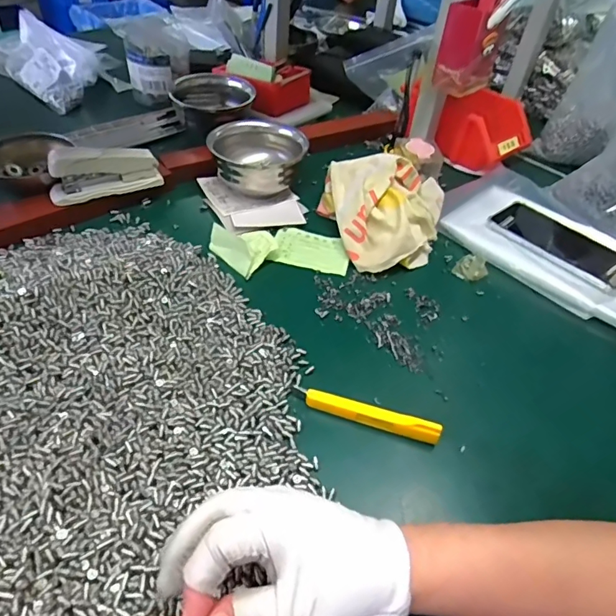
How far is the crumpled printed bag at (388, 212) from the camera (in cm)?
57.2
